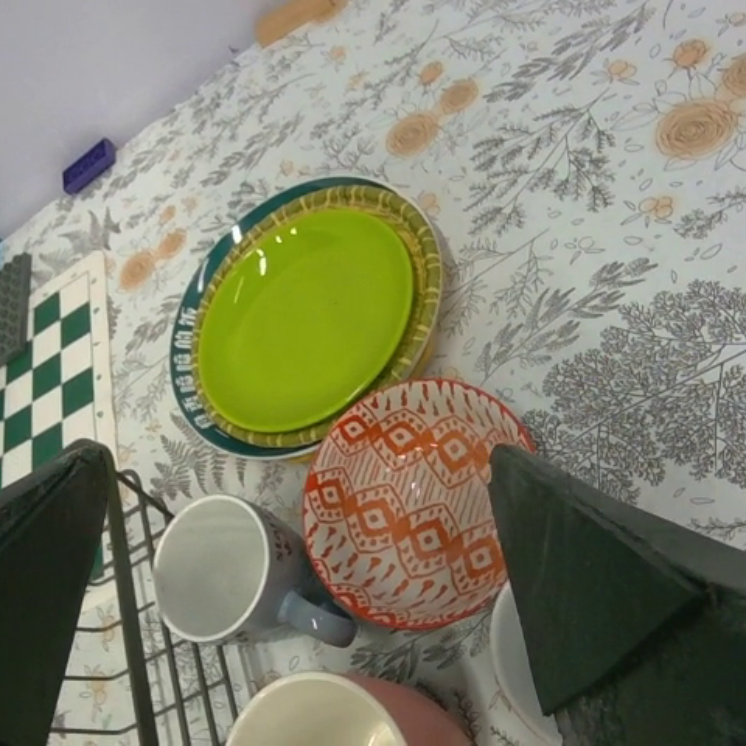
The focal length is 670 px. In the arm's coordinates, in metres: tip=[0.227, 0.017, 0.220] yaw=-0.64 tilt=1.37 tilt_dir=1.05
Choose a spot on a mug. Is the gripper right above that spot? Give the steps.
Mug: pixel (237, 582)
Going straight down, the gripper lands at: (539, 596)
Gap right in the picture ≈ -0.136 m
Gap up in the picture ≈ 0.011 m
Picture right, in the arm's axes = (cos(yaw), sin(yaw)) = (cos(-0.64), sin(-0.64)) = (0.802, -0.597)
Picture up, in the arm's axes = (-sin(yaw), cos(yaw)) = (0.597, 0.802)
Move = gap right × picture right + gap up × picture up = -0.136 × (0.802, -0.597) + 0.011 × (0.597, 0.802) = (-0.103, 0.090) m
New position = tip + move = (0.227, 0.017) + (-0.103, 0.090) = (0.124, 0.107) m
Length of the move = √((-0.103)² + 0.090²) = 0.137 m
Lined up (within 0.02 m)? 0.137 ≥ 0.02, so no
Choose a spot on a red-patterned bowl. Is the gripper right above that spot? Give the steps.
Red-patterned bowl: pixel (401, 540)
Going straight down, the gripper lands at: (539, 596)
Gap right in the picture ≈ -0.063 m
Gap up in the picture ≈ 0.033 m
Picture right, in the arm's axes = (cos(yaw), sin(yaw)) = (cos(-0.64), sin(-0.64)) = (0.802, -0.597)
Picture up, in the arm's axes = (-sin(yaw), cos(yaw)) = (0.597, 0.802)
Move = gap right × picture right + gap up × picture up = -0.063 × (0.802, -0.597) + 0.033 × (0.597, 0.802) = (-0.031, 0.064) m
New position = tip + move = (0.227, 0.017) + (-0.031, 0.064) = (0.196, 0.081) m
Length of the move = √((-0.031)² + 0.064²) = 0.071 m
Lined up (within 0.02 m)? 0.071 ≥ 0.02, so no
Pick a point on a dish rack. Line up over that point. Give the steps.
Dish rack: pixel (185, 695)
Going straight down, the gripper lands at: (539, 596)
Gap right in the picture ≈ -0.210 m
Gap up in the picture ≈ -0.040 m
Picture right, in the arm's axes = (cos(yaw), sin(yaw)) = (cos(-0.64), sin(-0.64)) = (0.802, -0.597)
Picture up, in the arm's axes = (-sin(yaw), cos(yaw)) = (0.597, 0.802)
Move = gap right × picture right + gap up × picture up = -0.210 × (0.802, -0.597) + (-0.040) × (0.597, 0.802) = (-0.192, 0.093) m
New position = tip + move = (0.227, 0.017) + (-0.192, 0.093) = (0.035, 0.110) m
Length of the move = √((-0.192)² + 0.093²) = 0.213 m
Lined up before the move (within 0.02 m)? 0.213 ≥ 0.02, so no
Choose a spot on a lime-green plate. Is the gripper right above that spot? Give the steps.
Lime-green plate: pixel (305, 322)
Going straight down, the gripper lands at: (539, 596)
Gap right in the picture ≈ -0.110 m
Gap up in the picture ≈ 0.170 m
Picture right, in the arm's axes = (cos(yaw), sin(yaw)) = (cos(-0.64), sin(-0.64)) = (0.802, -0.597)
Picture up, in the arm's axes = (-sin(yaw), cos(yaw)) = (0.597, 0.802)
Move = gap right × picture right + gap up × picture up = -0.110 × (0.802, -0.597) + 0.170 × (0.597, 0.802) = (0.013, 0.202) m
New position = tip + move = (0.227, 0.017) + (0.013, 0.202) = (0.240, 0.219) m
Length of the move = √(0.013² + 0.202²) = 0.202 m
Lined up (within 0.02 m)? 0.202 ≥ 0.02, so no
